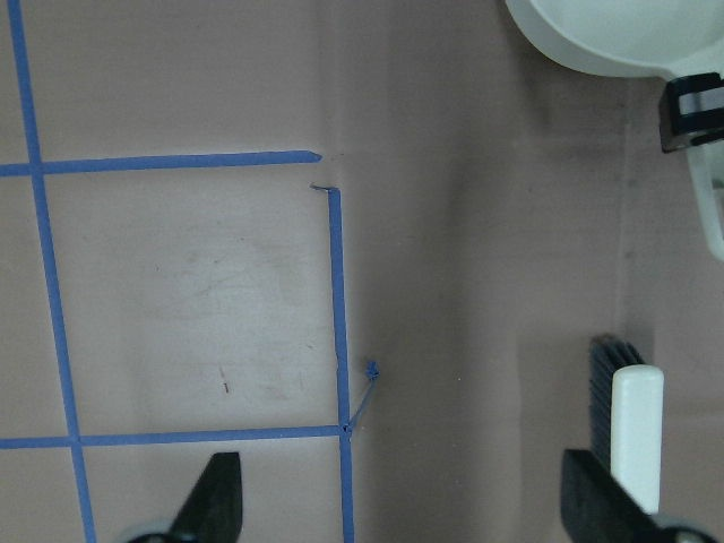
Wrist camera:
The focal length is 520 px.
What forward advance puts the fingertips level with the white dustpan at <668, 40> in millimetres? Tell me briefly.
About 260mm, forward only.

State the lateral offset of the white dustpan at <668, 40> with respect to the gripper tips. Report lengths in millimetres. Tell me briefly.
Should be 214mm right.

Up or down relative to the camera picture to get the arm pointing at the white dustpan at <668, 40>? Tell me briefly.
Needs to go up.

